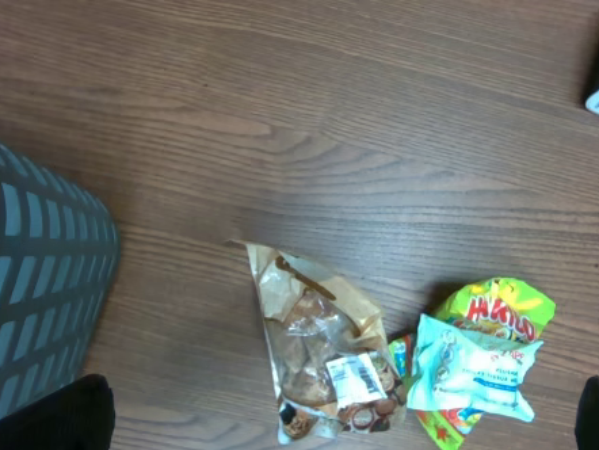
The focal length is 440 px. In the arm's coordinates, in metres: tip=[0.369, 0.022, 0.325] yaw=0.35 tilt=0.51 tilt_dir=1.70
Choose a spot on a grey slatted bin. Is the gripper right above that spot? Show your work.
Grey slatted bin: at (10, 235)
Spot straight below the gripper: (297, 296)
Error right in the picture ~ -0.135 m
Error up in the picture ~ 0.041 m
Picture right, in the arm's axes = (cos(yaw), sin(yaw)) = (cos(0.35), sin(0.35)) = (0.939, 0.343)
Picture up, in the arm's axes = (-sin(yaw), cos(yaw)) = (-0.343, 0.939)
Move = error right * picture right + error up * picture up = -0.135 * (0.939, 0.343) + 0.041 * (-0.343, 0.939) = (-0.141, -0.008) m
New position = tip + move = (0.369, 0.022) + (-0.141, -0.008) = (0.228, 0.014) m
Length of the move = sqrt((-0.141)**2 + (-0.008)**2) = 0.141 m
Lined up (within 0.02 m)? 0.141 >= 0.02, so no
